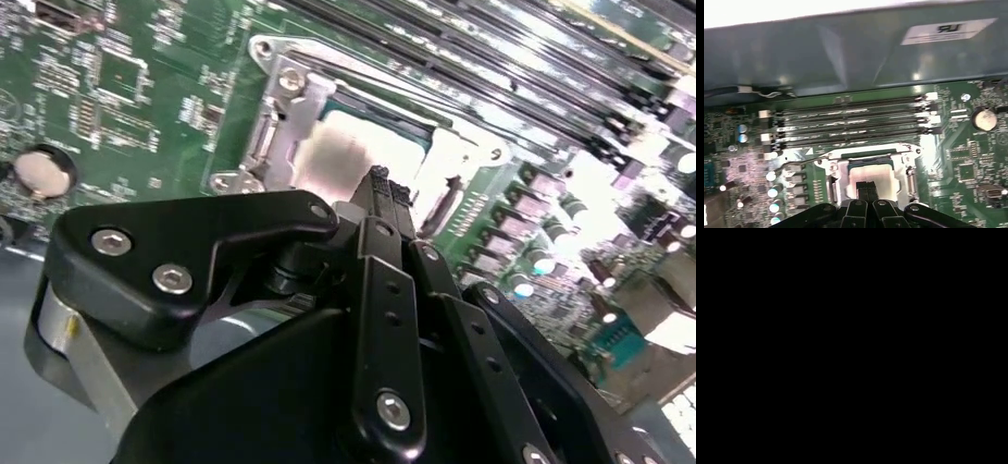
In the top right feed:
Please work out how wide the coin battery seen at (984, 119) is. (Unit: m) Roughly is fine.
~0.02 m
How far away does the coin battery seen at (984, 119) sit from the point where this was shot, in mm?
~176 mm
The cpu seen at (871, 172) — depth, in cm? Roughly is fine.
~17 cm
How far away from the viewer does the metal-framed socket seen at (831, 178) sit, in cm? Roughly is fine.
~17 cm
